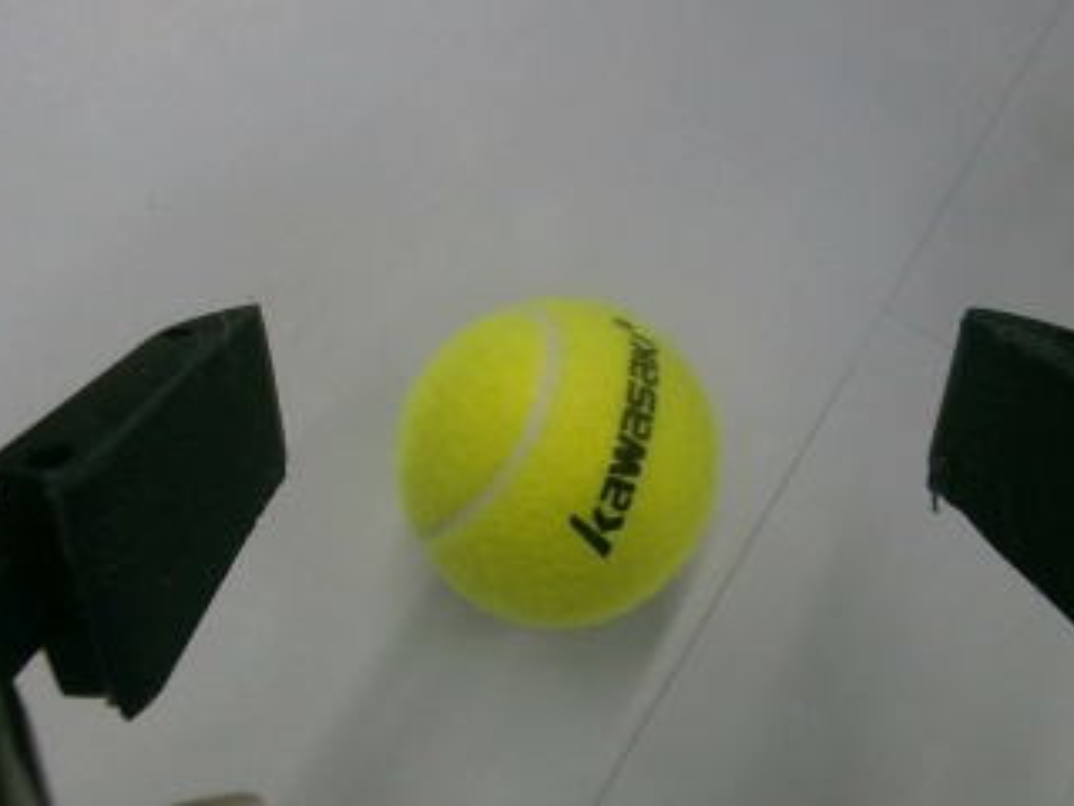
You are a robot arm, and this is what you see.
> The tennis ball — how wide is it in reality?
approx. 59 mm
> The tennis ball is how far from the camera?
approx. 122 mm
